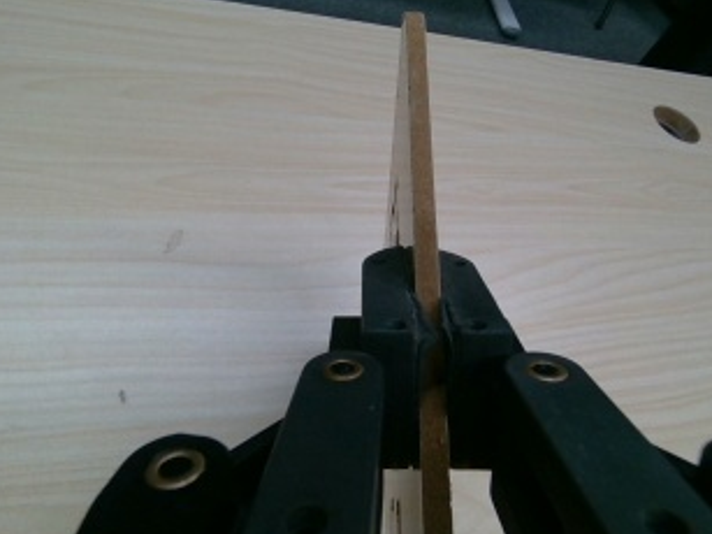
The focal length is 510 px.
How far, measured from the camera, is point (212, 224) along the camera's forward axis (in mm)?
270

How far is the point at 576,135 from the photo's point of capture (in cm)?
40.6

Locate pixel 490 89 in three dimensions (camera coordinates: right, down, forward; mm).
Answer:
(111, -146, 410)

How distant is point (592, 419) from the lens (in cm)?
6.2

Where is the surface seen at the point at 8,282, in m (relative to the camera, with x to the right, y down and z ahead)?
(-0.154, 0.007, 0.227)

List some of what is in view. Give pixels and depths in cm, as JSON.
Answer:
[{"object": "board", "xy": [413, 163], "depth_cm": 10.2}]

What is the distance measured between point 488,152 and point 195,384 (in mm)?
257

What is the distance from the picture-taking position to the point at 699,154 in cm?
44.4

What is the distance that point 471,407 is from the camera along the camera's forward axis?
0.262 ft

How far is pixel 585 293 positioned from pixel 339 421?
0.291 metres

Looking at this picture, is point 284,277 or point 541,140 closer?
point 284,277

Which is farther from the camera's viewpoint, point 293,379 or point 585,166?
point 585,166

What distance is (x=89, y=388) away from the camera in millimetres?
211

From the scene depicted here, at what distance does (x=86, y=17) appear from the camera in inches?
13.01

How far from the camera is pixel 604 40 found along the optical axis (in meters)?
1.971

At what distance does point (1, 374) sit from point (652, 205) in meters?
0.424

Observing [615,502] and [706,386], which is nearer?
[615,502]
